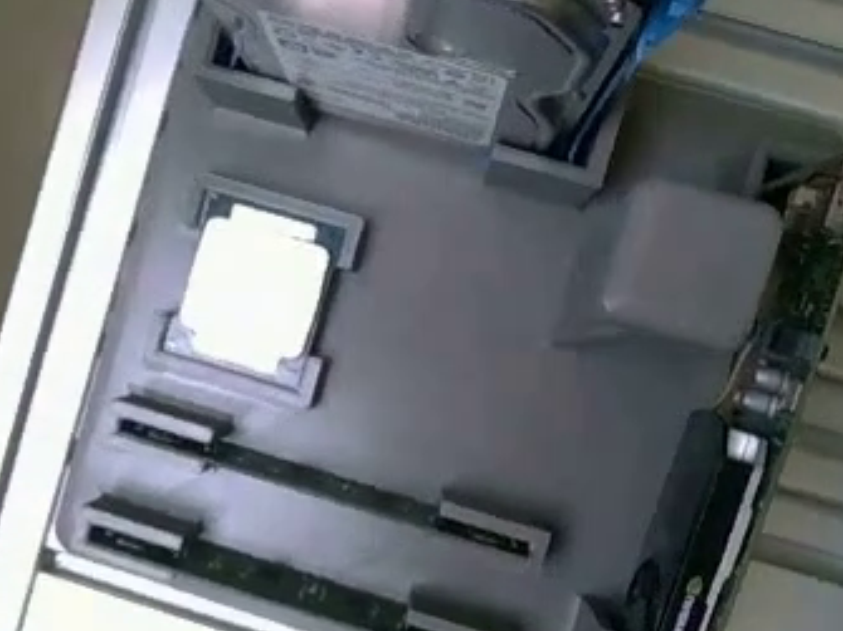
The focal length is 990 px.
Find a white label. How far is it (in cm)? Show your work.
Location: (449, 96)
Opposite edges: (276, 54), (498, 109)
Span in the image = √((498 − 276)² + (109 − 54)²) = 229 px
True span ≈ 6.2 cm
Distance from the camera = focal length × true span / span in the image = 990 × 6.2 / 229 = 26.8 cm
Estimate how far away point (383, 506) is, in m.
0.32
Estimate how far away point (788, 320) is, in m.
0.25
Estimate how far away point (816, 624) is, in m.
0.33
